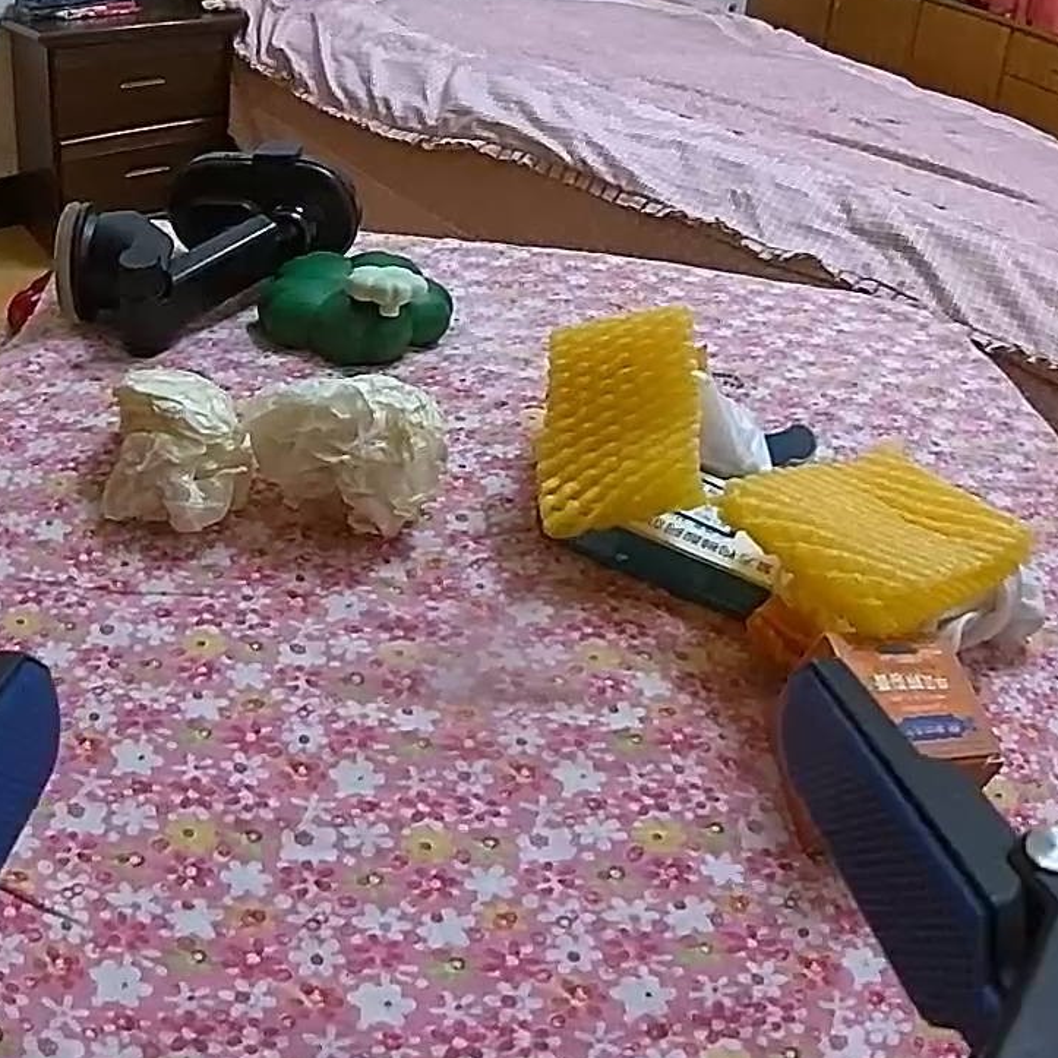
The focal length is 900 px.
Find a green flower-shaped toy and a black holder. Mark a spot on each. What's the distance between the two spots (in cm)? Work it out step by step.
Green flower-shaped toy: at (366, 308), depth ≈ 42.0 cm
Black holder: at (245, 215), depth ≈ 48.1 cm
Offset in the image plane ≈ 9.3 cm
Depth offset = 48.1 - 42.0 = 6.1 cm
Straight-line distance = sqrt(offset in the image plane^2 + depth offset^2) = sqrt(9.3^2 + 6.1^2) = 11.1 cm
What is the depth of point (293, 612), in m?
0.28
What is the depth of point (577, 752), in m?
0.24
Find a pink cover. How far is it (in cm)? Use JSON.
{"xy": [773, 163], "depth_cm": 108.2}
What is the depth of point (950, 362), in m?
0.49
